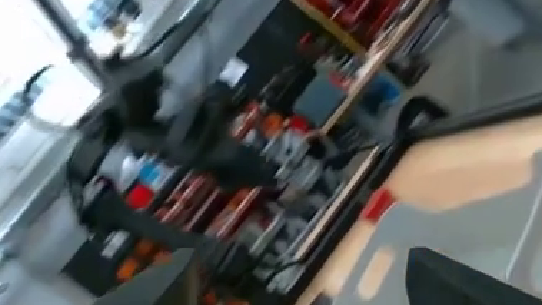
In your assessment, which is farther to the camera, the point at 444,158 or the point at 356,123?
the point at 356,123

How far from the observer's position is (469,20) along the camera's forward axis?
10.921 ft

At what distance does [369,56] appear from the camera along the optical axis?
109.19 inches

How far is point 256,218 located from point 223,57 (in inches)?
94.80

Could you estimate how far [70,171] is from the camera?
0.743 metres

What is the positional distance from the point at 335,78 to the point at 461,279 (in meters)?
2.580

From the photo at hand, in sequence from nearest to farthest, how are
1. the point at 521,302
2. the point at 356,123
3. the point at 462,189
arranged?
1. the point at 521,302
2. the point at 462,189
3. the point at 356,123

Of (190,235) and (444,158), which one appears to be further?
(190,235)

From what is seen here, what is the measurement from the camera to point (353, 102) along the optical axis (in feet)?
8.264

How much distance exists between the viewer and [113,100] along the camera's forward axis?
0.575 meters

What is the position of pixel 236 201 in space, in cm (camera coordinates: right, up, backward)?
(-19.3, -27.5, -257.7)

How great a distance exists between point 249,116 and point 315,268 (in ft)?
6.020

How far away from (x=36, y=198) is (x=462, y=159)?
4.474 meters

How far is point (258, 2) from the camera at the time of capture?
460.2 cm

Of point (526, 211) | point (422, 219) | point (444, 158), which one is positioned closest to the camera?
point (526, 211)

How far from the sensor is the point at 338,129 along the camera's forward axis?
109.23 inches

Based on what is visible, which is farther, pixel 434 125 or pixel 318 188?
pixel 318 188

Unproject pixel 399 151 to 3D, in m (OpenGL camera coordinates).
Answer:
(0.221, 0.001, -0.806)

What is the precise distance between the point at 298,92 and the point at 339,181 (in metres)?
0.544

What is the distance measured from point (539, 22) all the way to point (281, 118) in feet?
5.890

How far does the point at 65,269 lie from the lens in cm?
408.9

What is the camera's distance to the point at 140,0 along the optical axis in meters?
4.288

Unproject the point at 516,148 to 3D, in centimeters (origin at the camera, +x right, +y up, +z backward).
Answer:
(26.4, 0.4, -50.4)
